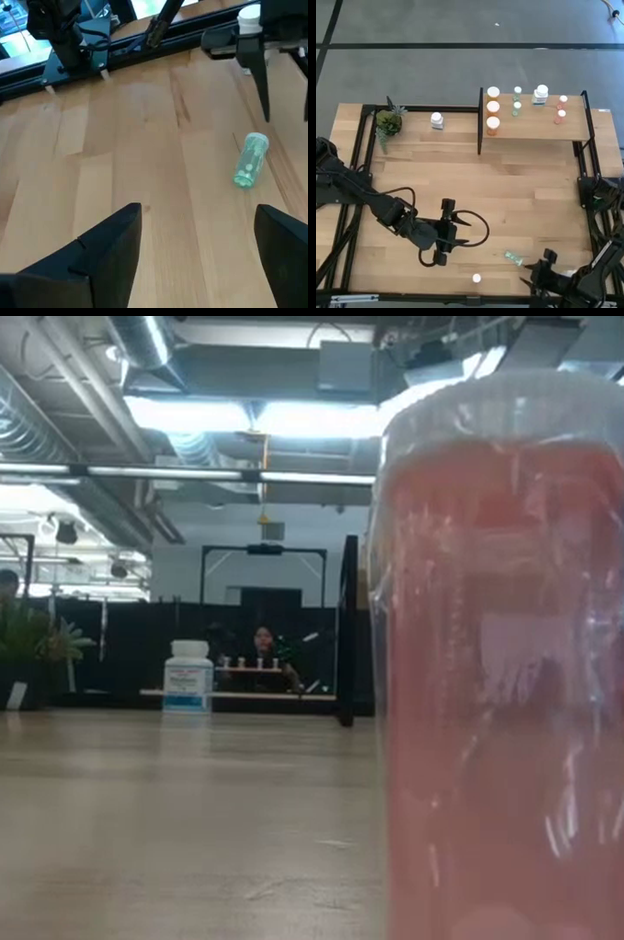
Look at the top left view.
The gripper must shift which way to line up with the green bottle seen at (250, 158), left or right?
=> Right
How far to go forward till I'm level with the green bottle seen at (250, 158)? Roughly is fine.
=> Approx. 21 centimetres
